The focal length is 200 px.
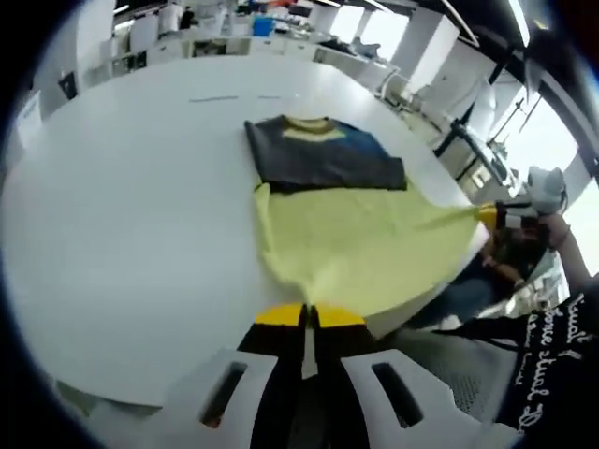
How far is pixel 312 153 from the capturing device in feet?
1.121

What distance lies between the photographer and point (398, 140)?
51.6 centimetres

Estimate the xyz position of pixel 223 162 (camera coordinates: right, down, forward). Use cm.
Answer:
(-13.1, -9.0, 28.3)

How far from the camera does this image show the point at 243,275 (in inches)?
8.02

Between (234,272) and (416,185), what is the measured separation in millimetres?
408

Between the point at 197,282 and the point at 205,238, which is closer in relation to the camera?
the point at 197,282

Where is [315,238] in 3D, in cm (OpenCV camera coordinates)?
(1.1, 2.4, 24.9)

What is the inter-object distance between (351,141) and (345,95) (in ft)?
1.171

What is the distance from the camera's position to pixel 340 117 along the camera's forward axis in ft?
1.584

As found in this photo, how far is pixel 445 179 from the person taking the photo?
0.493 meters

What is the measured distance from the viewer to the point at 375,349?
0.208ft

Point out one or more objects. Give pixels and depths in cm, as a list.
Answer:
- two-tone knit garment (360, 238): 26.3 cm

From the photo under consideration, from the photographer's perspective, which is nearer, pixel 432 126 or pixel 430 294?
pixel 430 294

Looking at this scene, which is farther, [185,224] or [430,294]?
[430,294]

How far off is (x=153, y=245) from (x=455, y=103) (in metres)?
5.089

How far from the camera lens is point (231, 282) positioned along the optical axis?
0.195 meters

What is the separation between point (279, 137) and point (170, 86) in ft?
1.504

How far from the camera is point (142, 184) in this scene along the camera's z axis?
219mm
